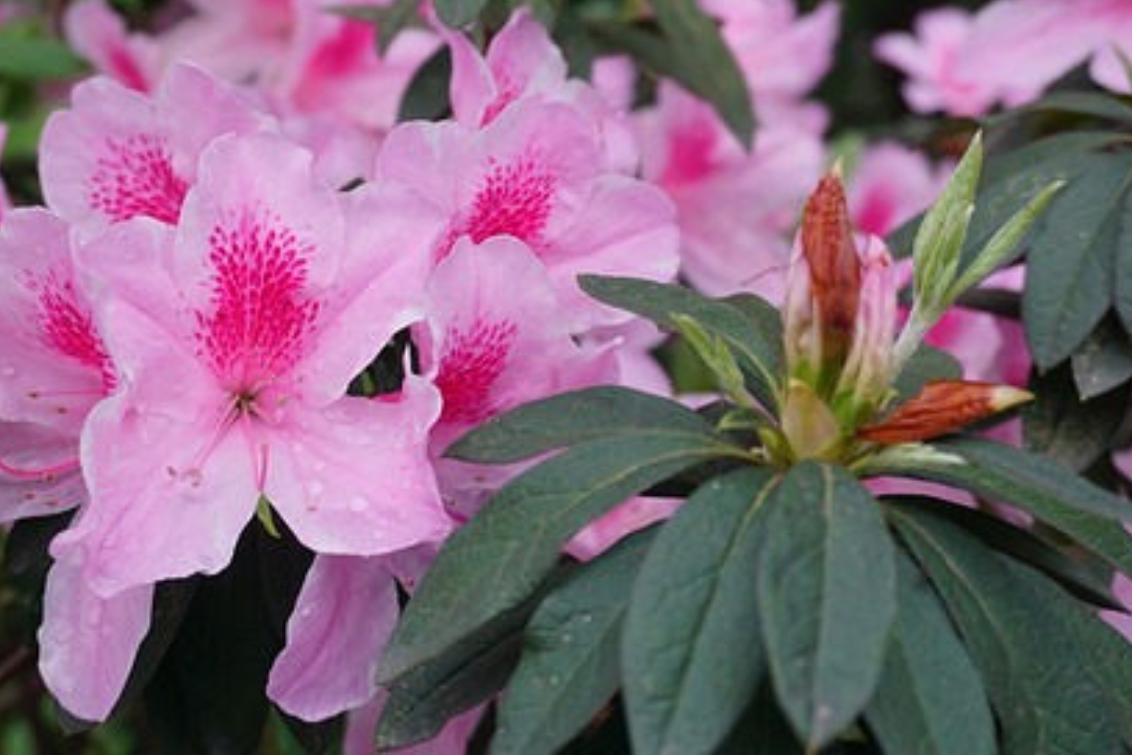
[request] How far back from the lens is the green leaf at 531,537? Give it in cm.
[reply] Roughly 42.8 centimetres.
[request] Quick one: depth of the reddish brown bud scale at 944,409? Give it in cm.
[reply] Roughly 43.9 centimetres.
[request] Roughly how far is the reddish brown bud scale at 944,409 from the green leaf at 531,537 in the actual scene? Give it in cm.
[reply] Roughly 6.6 centimetres.
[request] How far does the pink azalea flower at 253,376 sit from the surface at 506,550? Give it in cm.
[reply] Roughly 6.0 centimetres.
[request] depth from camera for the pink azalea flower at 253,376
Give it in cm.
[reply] Roughly 46.6 centimetres.
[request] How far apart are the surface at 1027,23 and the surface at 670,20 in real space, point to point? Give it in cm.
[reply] Roughly 8.2 centimetres.
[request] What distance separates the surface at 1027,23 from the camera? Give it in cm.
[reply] Roughly 63.6 centimetres.
